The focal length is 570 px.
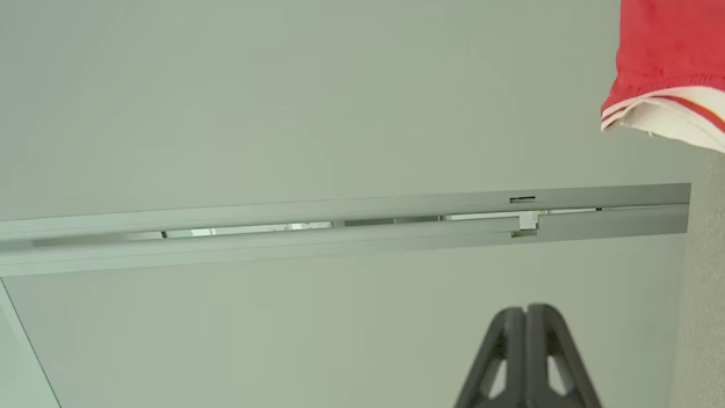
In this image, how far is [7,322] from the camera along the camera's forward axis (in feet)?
2.42

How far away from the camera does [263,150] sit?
1.979ft

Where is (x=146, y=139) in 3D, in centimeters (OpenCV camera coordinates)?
(-20.0, -5.9, 61.9)

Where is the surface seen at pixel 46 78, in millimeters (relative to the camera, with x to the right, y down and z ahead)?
(-285, -113, 622)

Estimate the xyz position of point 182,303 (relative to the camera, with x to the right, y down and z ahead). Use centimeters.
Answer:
(-19.2, 11.1, 67.9)

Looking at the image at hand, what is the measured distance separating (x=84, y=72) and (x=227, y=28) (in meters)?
0.14

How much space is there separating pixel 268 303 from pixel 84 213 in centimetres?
20.0

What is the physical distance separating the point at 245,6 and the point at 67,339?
17.02 inches

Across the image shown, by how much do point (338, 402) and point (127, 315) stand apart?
0.25 metres

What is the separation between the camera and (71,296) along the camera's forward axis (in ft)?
2.31

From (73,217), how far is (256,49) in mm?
266

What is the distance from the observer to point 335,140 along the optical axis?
596 millimetres

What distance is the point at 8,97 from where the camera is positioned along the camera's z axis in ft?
2.09

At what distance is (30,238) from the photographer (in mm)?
688

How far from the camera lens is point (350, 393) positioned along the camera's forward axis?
0.68m

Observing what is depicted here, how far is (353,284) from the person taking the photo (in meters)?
0.65

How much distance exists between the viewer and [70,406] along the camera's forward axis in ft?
2.45

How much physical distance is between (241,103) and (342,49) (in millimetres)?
108
